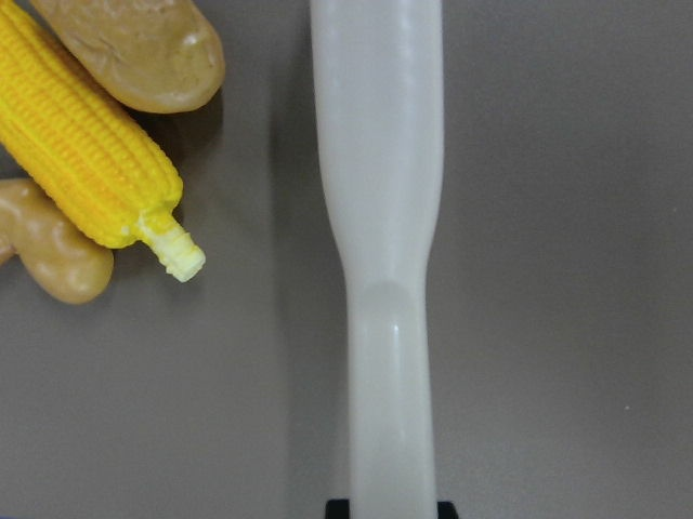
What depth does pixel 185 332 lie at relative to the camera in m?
0.262

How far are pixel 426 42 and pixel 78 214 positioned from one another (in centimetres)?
16.1

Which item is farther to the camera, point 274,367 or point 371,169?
point 274,367

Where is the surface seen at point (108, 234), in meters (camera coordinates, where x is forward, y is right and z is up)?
(0.218, -0.104, 0.010)

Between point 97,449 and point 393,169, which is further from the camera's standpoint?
point 97,449

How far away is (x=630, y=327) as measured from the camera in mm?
251

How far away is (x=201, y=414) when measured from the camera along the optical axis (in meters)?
0.266

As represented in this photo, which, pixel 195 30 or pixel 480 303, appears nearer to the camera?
pixel 195 30

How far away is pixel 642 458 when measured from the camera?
0.256m

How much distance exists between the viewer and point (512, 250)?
0.250 meters

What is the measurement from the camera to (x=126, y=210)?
214 mm

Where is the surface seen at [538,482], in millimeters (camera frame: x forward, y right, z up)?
(260, 99, -117)

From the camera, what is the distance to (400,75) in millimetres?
154

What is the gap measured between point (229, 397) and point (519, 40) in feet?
0.758

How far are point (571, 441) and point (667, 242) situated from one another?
11.1cm

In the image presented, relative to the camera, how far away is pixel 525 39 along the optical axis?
24.0 cm

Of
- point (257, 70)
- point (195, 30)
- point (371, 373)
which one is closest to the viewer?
point (371, 373)

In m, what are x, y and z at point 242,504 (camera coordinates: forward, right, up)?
(0.269, -0.057, -0.133)

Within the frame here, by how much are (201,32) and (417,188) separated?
12.1cm

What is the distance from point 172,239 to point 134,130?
0.051 m

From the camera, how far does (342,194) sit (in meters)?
0.156

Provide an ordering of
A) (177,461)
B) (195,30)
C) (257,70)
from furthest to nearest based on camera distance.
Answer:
(177,461) > (257,70) > (195,30)

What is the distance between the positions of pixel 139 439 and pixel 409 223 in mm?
206
